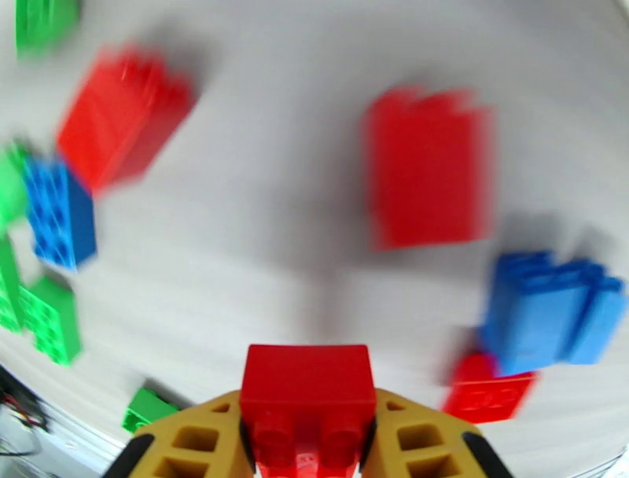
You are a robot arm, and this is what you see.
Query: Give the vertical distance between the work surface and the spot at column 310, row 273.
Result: About 0.0 inches.
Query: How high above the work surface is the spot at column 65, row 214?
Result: About 0.8 inches.
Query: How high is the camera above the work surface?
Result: About 4.5 inches.
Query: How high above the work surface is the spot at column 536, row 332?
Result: About 1.2 inches.
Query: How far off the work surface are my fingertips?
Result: About 1.9 inches.
